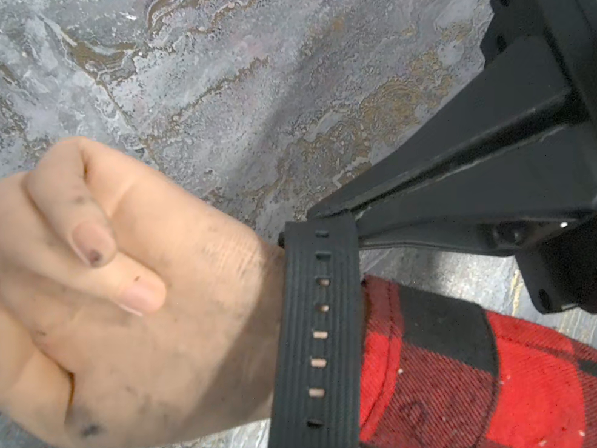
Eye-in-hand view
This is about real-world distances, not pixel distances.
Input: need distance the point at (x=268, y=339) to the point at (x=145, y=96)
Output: Somewhere around 13.8 centimeters.
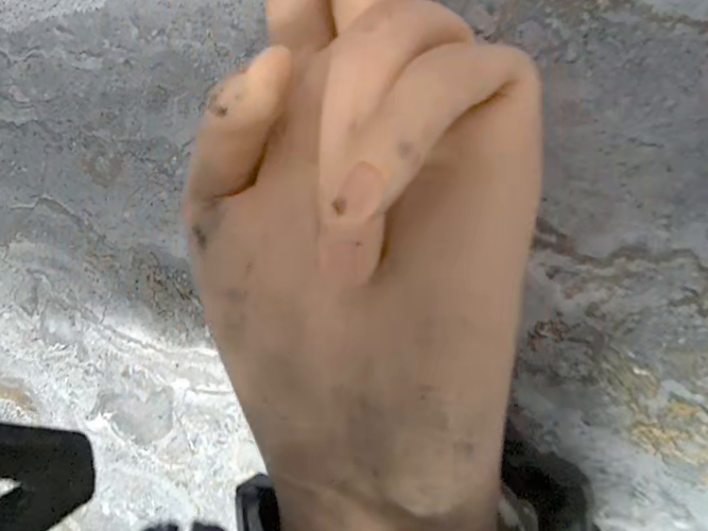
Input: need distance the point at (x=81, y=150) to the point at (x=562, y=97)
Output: Somewhere around 15.4 centimeters.
